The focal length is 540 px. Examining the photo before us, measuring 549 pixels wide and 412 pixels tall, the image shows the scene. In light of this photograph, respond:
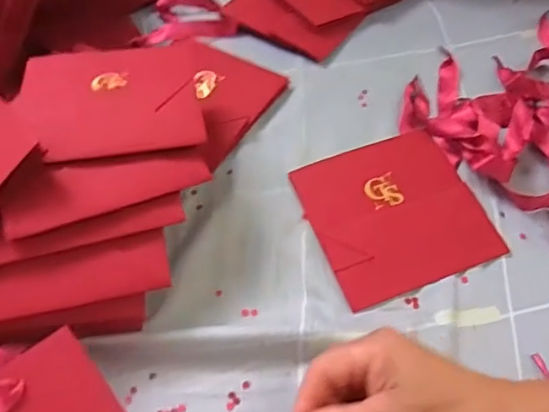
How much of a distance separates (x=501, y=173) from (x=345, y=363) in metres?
0.245

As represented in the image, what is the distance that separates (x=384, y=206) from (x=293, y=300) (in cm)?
11.5

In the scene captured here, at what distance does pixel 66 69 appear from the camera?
472mm

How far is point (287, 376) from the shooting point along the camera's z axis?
0.379 metres

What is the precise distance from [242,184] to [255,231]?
5.0 centimetres

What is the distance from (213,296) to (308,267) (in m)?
0.077

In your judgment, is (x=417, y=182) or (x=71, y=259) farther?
(x=417, y=182)

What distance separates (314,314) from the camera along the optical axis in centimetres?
39.8

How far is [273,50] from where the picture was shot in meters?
0.589

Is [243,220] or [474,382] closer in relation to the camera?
[474,382]

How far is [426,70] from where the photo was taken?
559 mm

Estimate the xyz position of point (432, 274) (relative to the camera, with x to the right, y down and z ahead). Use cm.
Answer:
(12.5, 5.4, 42.5)

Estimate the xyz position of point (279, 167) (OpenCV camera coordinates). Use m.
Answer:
(0.005, -0.035, 0.488)

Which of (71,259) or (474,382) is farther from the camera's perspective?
(71,259)

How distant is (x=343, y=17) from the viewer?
593 millimetres

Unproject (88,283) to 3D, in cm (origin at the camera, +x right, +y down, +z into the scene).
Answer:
(-12.5, 5.2, 37.4)

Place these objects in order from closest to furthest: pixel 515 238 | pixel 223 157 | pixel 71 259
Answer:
1. pixel 71 259
2. pixel 515 238
3. pixel 223 157

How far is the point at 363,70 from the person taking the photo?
0.569 m

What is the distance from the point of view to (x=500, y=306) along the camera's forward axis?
0.414 m

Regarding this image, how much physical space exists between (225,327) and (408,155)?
0.732ft

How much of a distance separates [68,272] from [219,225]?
128 mm

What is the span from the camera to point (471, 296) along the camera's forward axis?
0.416 meters

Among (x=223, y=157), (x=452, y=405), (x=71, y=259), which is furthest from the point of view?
(x=223, y=157)
